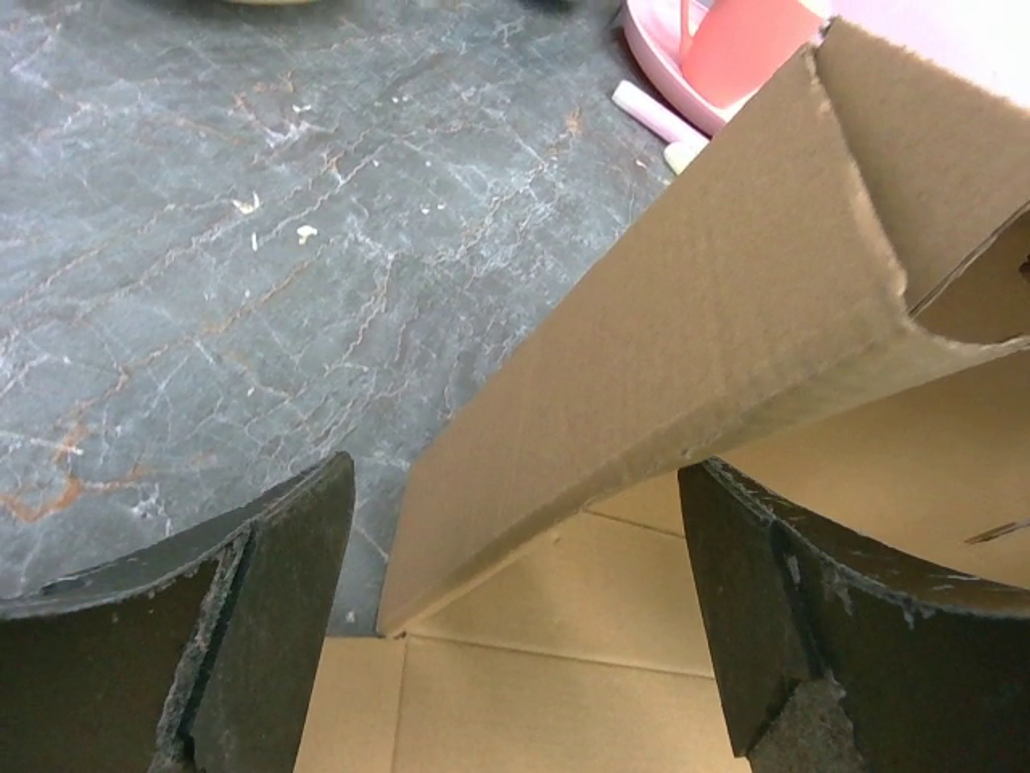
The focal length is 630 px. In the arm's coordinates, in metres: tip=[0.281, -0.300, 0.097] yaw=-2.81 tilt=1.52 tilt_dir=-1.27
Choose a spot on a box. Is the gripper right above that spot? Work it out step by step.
Box: at (810, 318)
Spot straight below the gripper: (517, 467)
Offset right in the image ≈ 0.000 m
Offset up in the image ≈ -0.018 m (measured parallel to the ground, though from here the point appears above the landing spot)
Image right, in the arm's axes = (cos(yaw), sin(yaw)) = (cos(-2.81), sin(-2.81)) = (-0.946, -0.326)
Image up, in the arm's axes = (-sin(yaw), cos(yaw)) = (0.326, -0.946)
Move = offset right · image right + offset up · image up = 0.000 · (-0.946, -0.326) + (-0.018) · (0.326, -0.946) = (-0.006, 0.017) m
Goal = tip + move = (0.281, -0.300) + (-0.006, 0.017) = (0.275, -0.283) m
Distance to move = √((-0.006)² + 0.017²) = 0.018 m
Lined up (within 0.02 m)? 0.018 < 0.02, so yes
